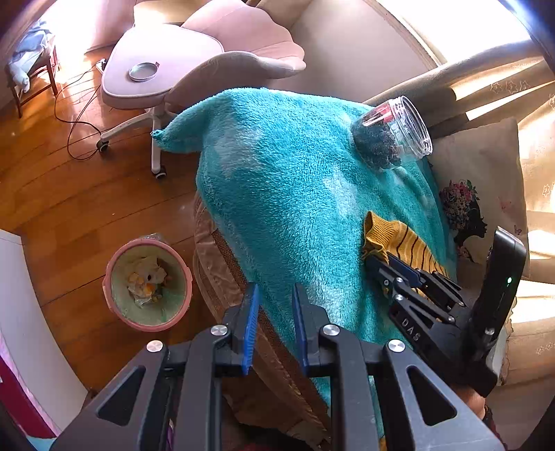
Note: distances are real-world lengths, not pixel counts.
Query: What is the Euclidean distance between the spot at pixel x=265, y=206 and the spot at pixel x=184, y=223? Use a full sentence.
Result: Between the spot at pixel x=265, y=206 and the spot at pixel x=184, y=223, the distance is 752 mm.
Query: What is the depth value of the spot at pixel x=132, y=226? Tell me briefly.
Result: The depth of the spot at pixel x=132, y=226 is 705 mm.
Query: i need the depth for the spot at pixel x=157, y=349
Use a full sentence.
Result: The scene depth at the spot at pixel x=157, y=349 is 58 mm.
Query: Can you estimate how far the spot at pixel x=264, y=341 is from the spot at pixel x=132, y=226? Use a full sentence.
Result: The spot at pixel x=264, y=341 lies at a distance from the spot at pixel x=132, y=226 of about 758 mm.
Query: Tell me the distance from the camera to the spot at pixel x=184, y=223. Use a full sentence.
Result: Seen from the camera, the spot at pixel x=184, y=223 lies at a depth of 824 mm.
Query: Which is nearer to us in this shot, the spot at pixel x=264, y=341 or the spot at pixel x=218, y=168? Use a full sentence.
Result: Of the spot at pixel x=264, y=341 and the spot at pixel x=218, y=168, the camera is closer to the spot at pixel x=218, y=168.
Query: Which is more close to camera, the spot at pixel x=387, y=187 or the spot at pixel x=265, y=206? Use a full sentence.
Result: Between the spot at pixel x=387, y=187 and the spot at pixel x=265, y=206, the one that comes first in depth is the spot at pixel x=265, y=206.
